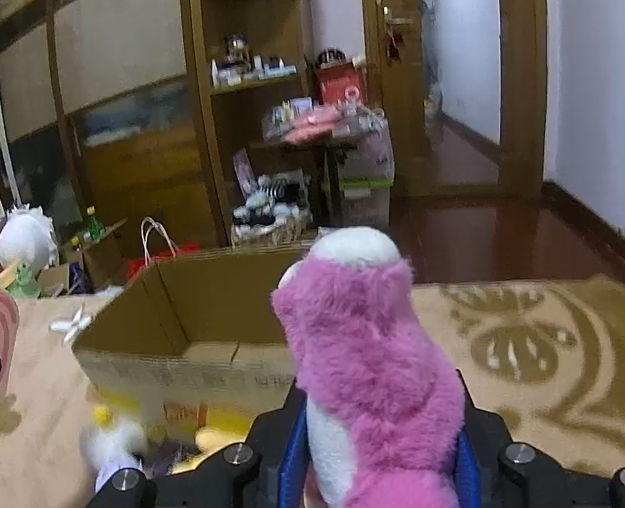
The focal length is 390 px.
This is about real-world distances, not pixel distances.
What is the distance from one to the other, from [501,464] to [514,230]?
175.3cm

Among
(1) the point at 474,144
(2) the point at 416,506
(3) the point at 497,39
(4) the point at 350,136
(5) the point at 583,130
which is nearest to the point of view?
(2) the point at 416,506

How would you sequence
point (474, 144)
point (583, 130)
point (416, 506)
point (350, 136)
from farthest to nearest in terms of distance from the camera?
1. point (474, 144)
2. point (583, 130)
3. point (350, 136)
4. point (416, 506)

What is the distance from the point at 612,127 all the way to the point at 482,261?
81.7 cm

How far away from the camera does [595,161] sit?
1.341m

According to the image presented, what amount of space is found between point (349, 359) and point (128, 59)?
1.564 meters

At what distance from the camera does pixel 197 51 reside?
1.198m

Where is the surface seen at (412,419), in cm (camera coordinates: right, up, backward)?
(2.2, -3.8, -8.1)

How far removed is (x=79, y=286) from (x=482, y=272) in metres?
1.401

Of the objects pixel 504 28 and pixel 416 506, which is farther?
pixel 504 28

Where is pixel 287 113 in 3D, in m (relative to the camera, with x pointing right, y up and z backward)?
(-0.099, 0.492, -1.303)

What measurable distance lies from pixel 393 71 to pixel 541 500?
1932 millimetres

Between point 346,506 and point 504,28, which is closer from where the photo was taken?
point 346,506

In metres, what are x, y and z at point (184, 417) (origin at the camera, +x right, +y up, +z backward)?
(-0.098, -0.116, -0.257)

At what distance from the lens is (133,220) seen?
5.305ft

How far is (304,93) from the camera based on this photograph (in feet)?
4.822

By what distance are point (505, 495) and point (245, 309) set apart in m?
0.337

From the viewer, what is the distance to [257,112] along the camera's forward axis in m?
1.505

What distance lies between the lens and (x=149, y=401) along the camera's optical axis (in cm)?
25.9

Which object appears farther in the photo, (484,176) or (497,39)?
(484,176)

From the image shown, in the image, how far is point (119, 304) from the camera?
32.8 cm

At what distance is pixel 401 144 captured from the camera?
74.10 inches

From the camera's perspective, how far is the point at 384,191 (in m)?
1.600
